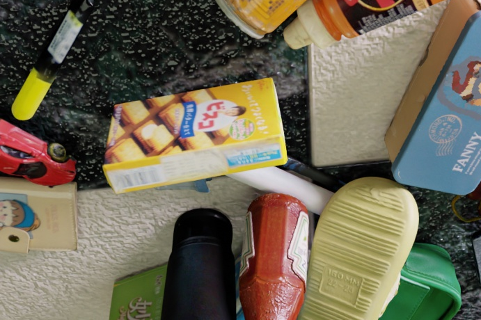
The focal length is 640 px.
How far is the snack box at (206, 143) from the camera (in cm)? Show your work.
Edges: (104, 152), (281, 121)
Real size ≈ 14.6 cm
Size in the image = √((281 - 104)² + (152 - 121)²) = 180 px
Distance = focal length × real size / size in the image = 640 × 14.6 / 180 = 51.9 cm
